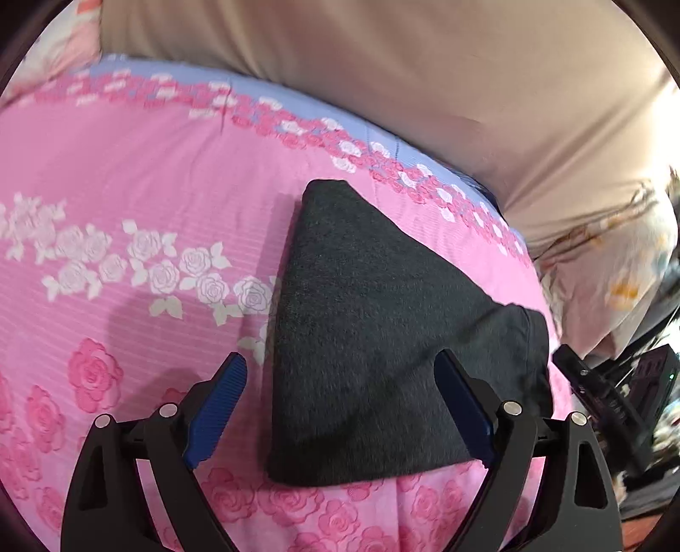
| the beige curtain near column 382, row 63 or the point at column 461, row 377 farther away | beige curtain near column 382, row 63 |
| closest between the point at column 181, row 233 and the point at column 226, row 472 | point at column 226, row 472 |
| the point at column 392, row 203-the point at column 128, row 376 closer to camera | point at column 128, row 376 |
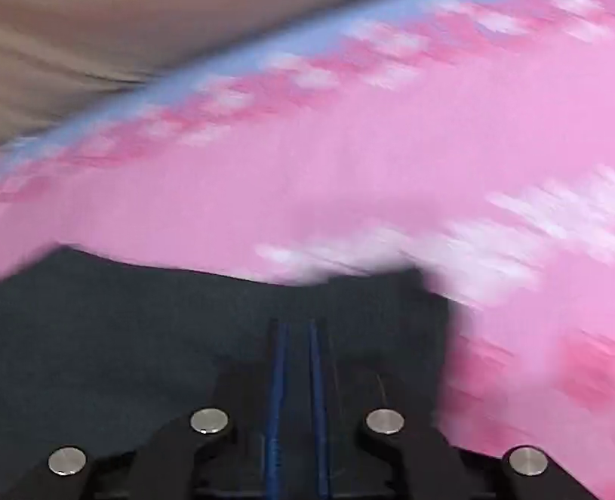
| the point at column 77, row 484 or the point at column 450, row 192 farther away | point at column 450, row 192 |
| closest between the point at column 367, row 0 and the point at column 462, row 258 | point at column 462, row 258 |
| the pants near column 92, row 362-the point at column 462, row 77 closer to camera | pants near column 92, row 362 |
